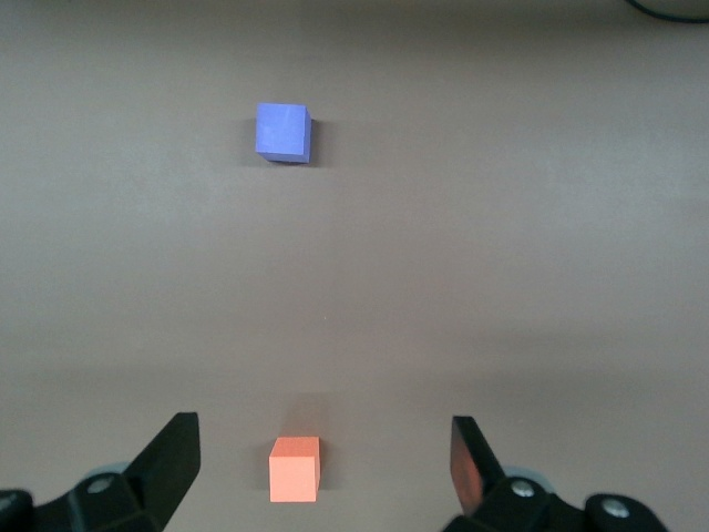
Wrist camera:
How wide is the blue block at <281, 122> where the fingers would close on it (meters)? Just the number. 0.068
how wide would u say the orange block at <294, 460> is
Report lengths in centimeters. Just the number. 6.6
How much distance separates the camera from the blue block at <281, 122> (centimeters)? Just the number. 52.7
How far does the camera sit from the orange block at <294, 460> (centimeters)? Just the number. 57.0
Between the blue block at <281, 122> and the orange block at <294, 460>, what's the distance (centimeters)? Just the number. 43.9
